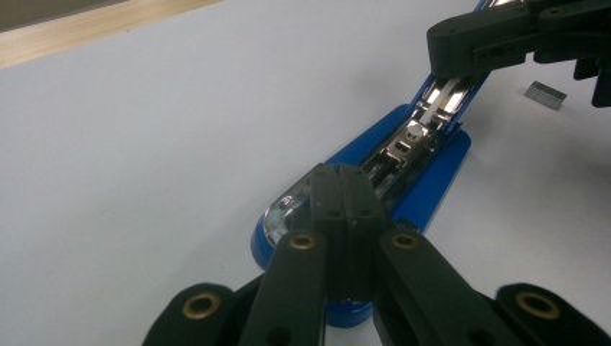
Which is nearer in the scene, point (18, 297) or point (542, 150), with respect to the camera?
point (18, 297)

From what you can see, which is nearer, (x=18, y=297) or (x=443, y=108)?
(x=18, y=297)

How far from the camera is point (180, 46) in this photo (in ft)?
0.771

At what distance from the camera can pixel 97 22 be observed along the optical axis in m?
0.291

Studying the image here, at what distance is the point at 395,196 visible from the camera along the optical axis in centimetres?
12.8

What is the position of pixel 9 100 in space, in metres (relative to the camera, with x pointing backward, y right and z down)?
(-0.180, -0.171, -0.042)

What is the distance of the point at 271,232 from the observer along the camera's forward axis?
113 millimetres

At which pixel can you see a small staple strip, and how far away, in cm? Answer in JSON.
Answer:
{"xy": [545, 94], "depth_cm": 22.6}

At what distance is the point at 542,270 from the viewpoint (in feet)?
0.458

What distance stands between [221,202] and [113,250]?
0.048 metres

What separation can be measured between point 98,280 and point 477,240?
16.4cm

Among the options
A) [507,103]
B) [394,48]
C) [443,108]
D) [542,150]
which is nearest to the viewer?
[443,108]

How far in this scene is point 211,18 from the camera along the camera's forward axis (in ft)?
0.891

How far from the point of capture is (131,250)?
0.422ft

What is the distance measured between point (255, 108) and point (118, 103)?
82 millimetres

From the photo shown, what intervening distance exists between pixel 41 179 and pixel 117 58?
10.9 cm

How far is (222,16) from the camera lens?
0.903ft

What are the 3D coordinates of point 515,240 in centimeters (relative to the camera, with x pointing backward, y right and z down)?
(-14.9, 10.0, 3.2)
